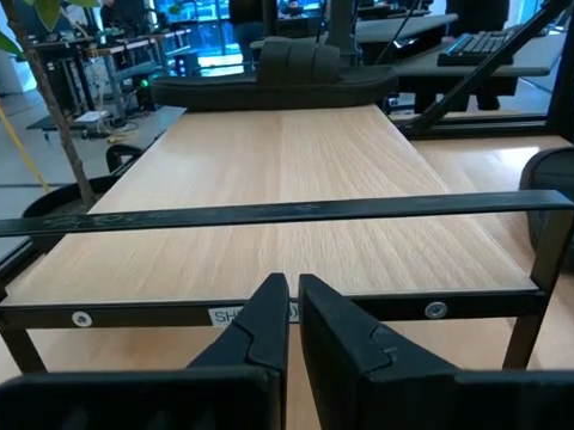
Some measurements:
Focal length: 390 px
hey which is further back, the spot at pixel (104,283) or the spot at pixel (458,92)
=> The more distant is the spot at pixel (458,92).
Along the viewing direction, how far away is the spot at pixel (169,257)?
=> 0.151 m from the camera.
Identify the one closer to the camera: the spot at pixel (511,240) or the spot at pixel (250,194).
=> The spot at pixel (250,194), by the look of it.
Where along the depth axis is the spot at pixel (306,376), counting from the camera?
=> Depth: 0.276 m.
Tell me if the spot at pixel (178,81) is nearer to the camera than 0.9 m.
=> Yep
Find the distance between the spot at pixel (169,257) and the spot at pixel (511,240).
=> Just about 0.382 m.
